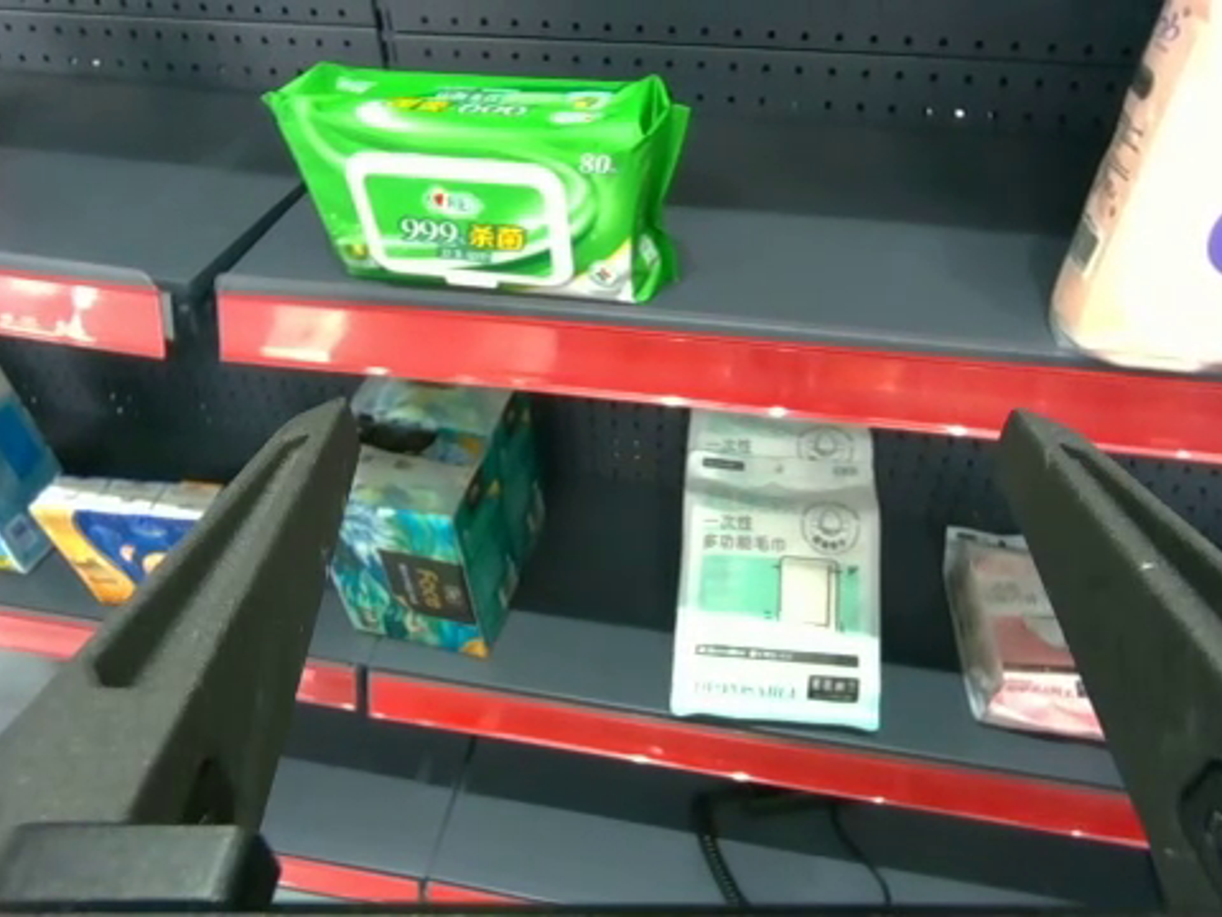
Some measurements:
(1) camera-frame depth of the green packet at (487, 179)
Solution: 39.1 cm
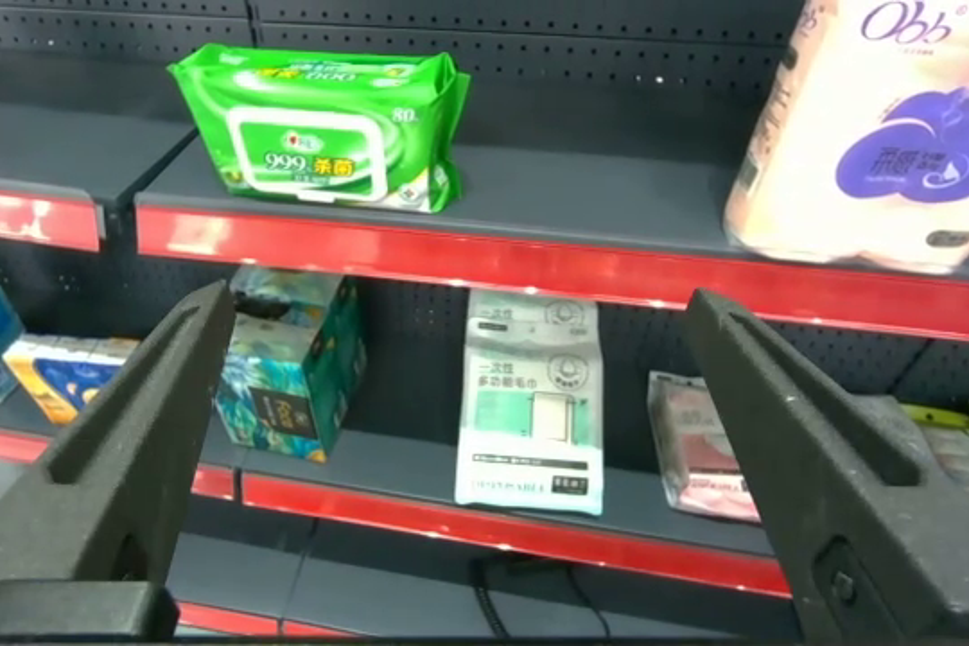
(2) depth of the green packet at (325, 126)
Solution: 39.1 cm
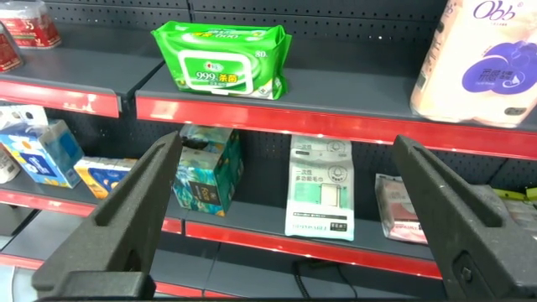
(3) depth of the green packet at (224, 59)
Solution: 39.2 cm
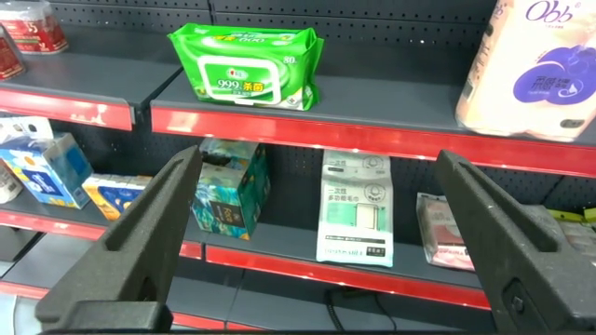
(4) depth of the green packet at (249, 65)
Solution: 39.2 cm
